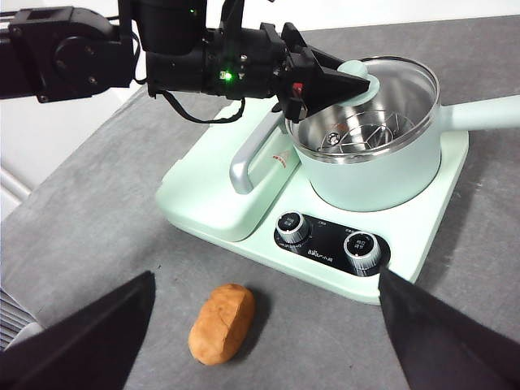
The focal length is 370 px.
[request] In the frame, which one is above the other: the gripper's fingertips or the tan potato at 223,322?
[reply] The gripper's fingertips.
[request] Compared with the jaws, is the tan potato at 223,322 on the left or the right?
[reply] Left.
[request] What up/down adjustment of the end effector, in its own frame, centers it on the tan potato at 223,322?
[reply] 19.7 cm down.
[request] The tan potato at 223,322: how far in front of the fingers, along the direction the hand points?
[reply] 21.0 cm.
